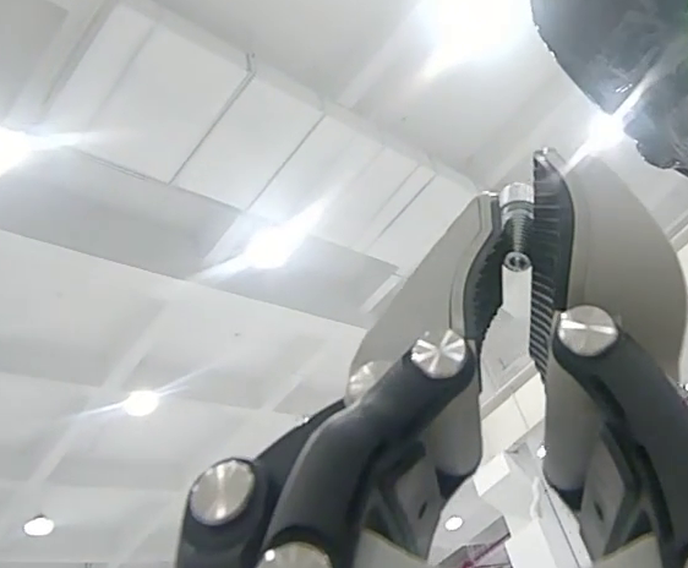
> Looking at this photo, what's the depth of pixel (284, 217)? [metres]
4.2 meters
> Looking at this photo, what's the depth of pixel (664, 4)? [metres]
0.3 meters
> Looking at this photo, what's the depth of pixel (438, 21)? [metres]
3.3 meters
> Looking at this photo, what's the depth of pixel (479, 31)? [metres]
3.3 meters
> Looking at this photo, what's the depth of pixel (103, 460)? [metres]
5.6 meters
> Looking at this photo, what's the depth of pixel (189, 85)? [metres]
3.5 meters
